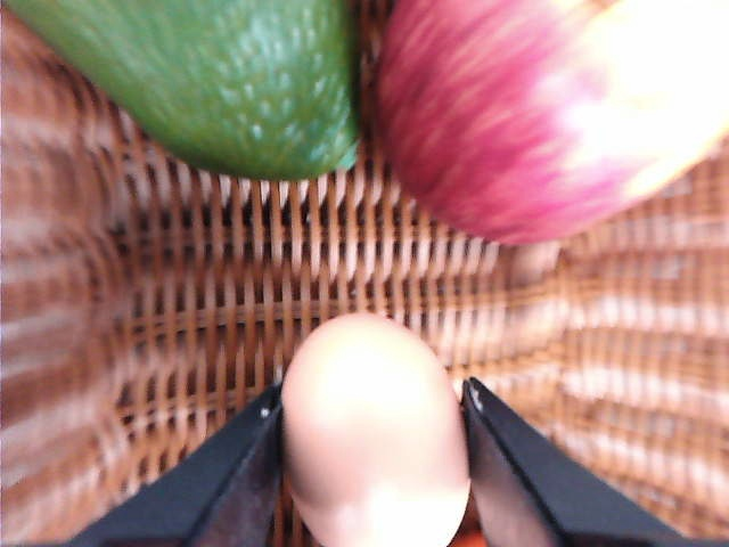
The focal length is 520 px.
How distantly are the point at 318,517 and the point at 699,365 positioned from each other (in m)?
0.100

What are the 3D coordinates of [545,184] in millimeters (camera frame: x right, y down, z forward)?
(30, -16, 93)

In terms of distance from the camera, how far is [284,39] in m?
0.095

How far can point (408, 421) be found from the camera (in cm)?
10.5

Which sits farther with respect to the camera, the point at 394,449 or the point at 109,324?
the point at 109,324

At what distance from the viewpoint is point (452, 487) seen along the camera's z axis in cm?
10.9

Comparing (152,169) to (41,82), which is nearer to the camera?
(41,82)

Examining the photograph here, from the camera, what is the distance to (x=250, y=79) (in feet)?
0.312

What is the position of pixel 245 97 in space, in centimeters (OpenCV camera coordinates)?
(-2.5, -3.3, 9.7)

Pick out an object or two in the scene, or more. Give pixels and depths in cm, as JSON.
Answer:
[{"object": "pale egg", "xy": [370, 438], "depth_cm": 10.3}, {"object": "wicker basket", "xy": [342, 262], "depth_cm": 14.9}, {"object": "green avocado", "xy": [215, 80], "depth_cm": 9.3}, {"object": "red apple", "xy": [535, 113], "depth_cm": 8.5}]

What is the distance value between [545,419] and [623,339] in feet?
0.122

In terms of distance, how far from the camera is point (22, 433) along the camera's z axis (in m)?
0.108

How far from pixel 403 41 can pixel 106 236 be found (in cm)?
8.9

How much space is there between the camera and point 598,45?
0.267 feet

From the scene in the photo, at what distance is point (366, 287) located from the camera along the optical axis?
15.1 centimetres

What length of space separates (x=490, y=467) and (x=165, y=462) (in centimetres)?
9.2

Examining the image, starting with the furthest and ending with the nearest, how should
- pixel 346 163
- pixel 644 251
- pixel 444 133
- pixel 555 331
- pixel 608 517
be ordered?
pixel 555 331
pixel 644 251
pixel 346 163
pixel 444 133
pixel 608 517

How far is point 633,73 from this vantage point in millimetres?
83
